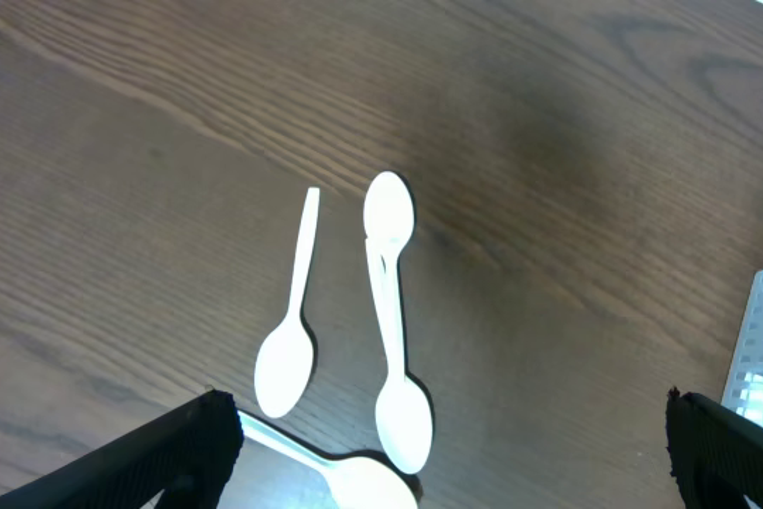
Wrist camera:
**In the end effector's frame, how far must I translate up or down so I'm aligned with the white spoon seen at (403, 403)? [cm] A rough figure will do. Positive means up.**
-16

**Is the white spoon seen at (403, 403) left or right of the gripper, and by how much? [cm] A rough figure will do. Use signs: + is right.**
-3

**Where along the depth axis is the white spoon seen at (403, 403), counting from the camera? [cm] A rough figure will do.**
32

